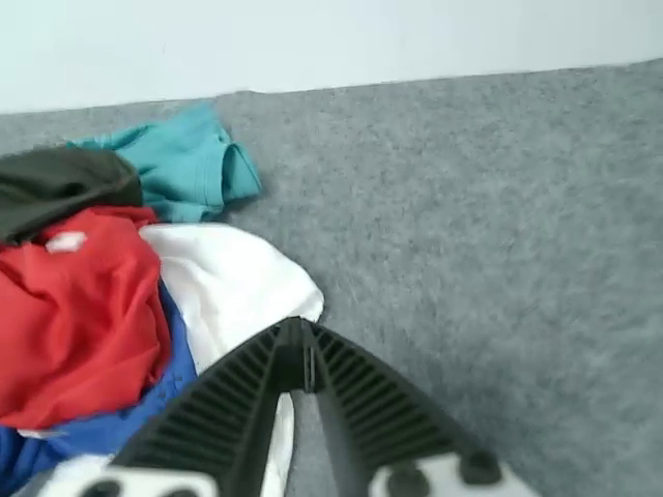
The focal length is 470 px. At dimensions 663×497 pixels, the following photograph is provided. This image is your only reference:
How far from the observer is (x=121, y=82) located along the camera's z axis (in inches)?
19.31

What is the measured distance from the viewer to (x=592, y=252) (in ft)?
1.02

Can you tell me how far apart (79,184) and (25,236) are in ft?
0.16

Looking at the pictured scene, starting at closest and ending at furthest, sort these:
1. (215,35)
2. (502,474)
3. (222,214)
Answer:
(502,474), (222,214), (215,35)

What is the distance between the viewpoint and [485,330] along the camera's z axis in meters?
0.28

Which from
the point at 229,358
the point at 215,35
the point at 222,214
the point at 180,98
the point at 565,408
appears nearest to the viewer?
the point at 229,358

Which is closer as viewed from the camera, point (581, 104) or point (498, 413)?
point (498, 413)

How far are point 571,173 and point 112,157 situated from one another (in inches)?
12.89

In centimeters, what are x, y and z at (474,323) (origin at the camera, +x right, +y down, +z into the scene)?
(8.7, 4.5, 28.3)

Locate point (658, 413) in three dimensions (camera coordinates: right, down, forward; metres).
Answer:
(0.168, 0.084, 0.240)

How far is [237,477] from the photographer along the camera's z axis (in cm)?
8.0

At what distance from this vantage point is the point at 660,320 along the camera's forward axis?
0.900 ft

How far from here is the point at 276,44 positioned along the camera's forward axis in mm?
460

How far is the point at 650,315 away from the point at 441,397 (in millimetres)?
136

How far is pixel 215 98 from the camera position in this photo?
48.4 centimetres

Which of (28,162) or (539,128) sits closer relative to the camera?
(28,162)

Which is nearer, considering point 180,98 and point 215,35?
point 215,35

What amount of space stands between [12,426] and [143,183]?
177 millimetres

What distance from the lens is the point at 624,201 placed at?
0.34 meters

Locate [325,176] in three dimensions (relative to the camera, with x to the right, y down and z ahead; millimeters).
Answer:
(-4, -61, 385)

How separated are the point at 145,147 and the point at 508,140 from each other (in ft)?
1.00

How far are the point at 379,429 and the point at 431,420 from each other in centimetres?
1.0

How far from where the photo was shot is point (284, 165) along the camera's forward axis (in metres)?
0.40
